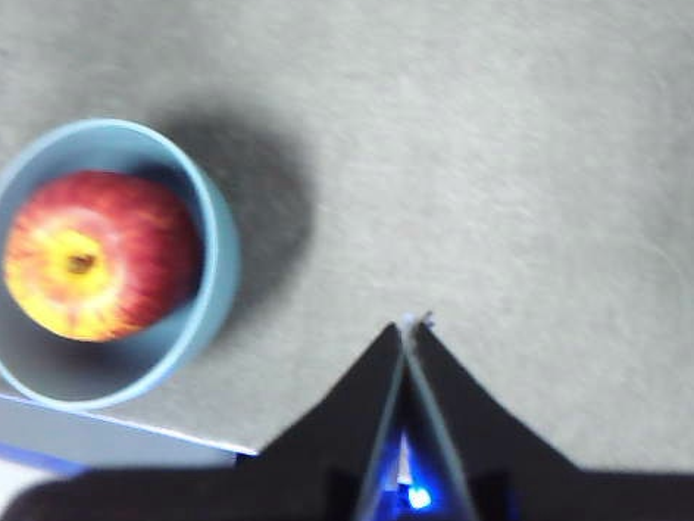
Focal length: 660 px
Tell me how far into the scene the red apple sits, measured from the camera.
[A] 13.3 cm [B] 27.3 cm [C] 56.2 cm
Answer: [B] 27.3 cm
